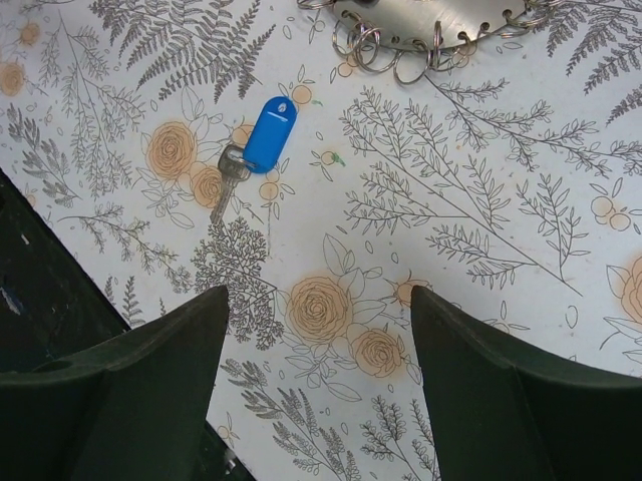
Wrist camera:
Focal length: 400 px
In a left-right flipped copy of this image, is the silver key @ (233, 167) to the left or right of the gripper? -> Right.
Relative to the silver key @ (233, 167), is a rightward gripper move in the camera view a move toward or away from it? -> Away from.
